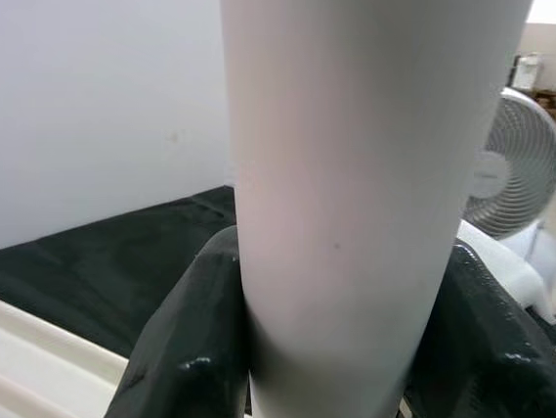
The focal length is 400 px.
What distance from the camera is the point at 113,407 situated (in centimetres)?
5.8

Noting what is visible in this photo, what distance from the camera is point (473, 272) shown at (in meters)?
0.066

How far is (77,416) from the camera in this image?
28.1 cm

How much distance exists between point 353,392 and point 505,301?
0.093 feet

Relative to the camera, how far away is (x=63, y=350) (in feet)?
1.096

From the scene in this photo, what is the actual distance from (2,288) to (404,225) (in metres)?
0.488

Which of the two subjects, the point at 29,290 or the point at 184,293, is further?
the point at 29,290

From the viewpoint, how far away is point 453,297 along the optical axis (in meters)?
0.062

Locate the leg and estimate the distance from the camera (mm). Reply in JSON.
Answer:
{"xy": [355, 189], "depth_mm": 52}

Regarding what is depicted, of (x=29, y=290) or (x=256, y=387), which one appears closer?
(x=256, y=387)

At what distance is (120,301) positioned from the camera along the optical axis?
425mm

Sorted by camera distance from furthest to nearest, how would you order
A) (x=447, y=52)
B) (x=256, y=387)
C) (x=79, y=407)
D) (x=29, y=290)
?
(x=29, y=290) → (x=79, y=407) → (x=256, y=387) → (x=447, y=52)

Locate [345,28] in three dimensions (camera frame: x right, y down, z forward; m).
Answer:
(0.009, -0.023, 0.050)

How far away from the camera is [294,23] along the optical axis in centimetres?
5.1

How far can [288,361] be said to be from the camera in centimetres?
6.3

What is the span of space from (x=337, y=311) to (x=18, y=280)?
48.6 cm

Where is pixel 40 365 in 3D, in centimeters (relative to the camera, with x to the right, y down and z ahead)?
(-18.8, 12.4, 31.7)

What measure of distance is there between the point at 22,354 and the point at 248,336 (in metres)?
0.339
